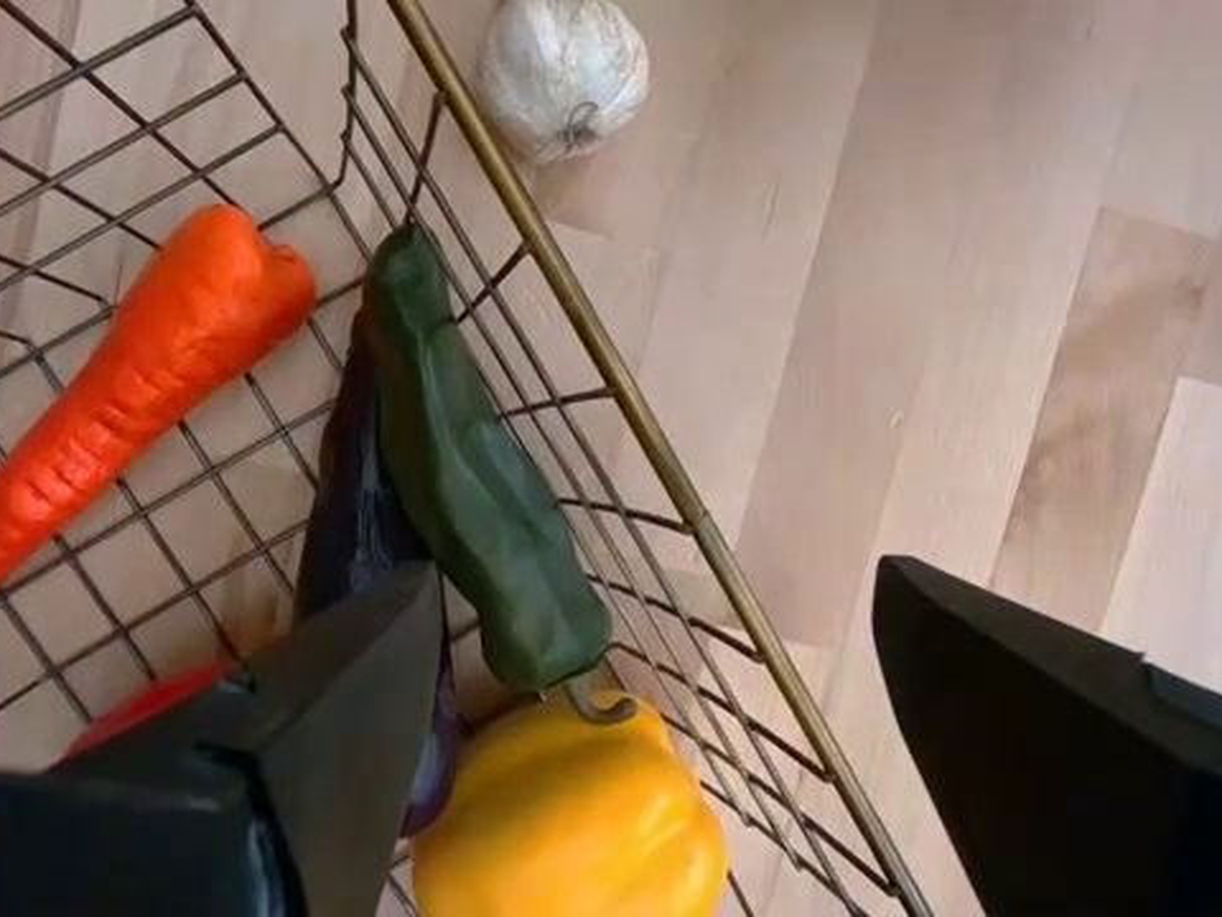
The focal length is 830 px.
What's the real length of the green pepper @ column 472, row 487, longest dimension?
=> 4.6 in
How distant is the carrot @ column 225, row 294 from the aubergine @ column 365, row 543?
=> 3.0 in
Estimate depth: the carrot.
=> 8.6 in
Let's figure out how wide the green pepper @ column 472, row 487 is.
=> 1.3 in
